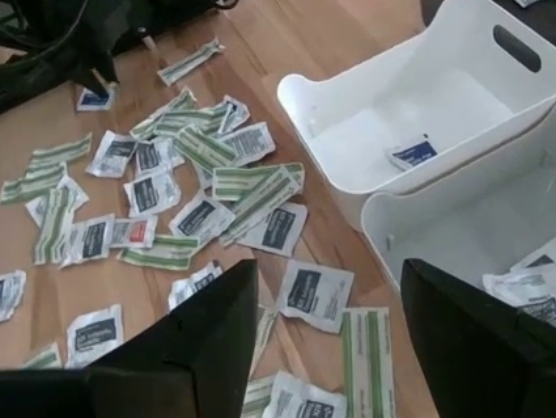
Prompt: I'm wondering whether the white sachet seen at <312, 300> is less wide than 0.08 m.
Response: Yes.

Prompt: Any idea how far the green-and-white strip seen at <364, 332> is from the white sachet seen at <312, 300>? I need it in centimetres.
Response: 4.7

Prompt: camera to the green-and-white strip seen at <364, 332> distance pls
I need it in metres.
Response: 0.312

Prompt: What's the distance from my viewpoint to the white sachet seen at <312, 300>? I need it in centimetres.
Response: 33.2

